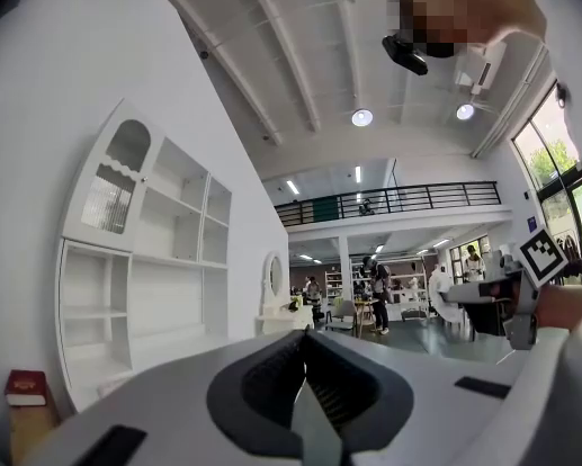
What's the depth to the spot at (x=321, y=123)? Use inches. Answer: 202.6 inches
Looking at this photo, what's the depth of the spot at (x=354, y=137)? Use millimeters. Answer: 4983 millimeters
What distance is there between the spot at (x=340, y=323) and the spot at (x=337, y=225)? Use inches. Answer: 106.3 inches
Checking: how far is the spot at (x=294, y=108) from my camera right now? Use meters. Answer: 4.680 meters
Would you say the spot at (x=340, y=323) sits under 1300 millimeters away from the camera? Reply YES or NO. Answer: NO
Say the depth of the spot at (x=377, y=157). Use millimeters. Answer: 4632 millimeters
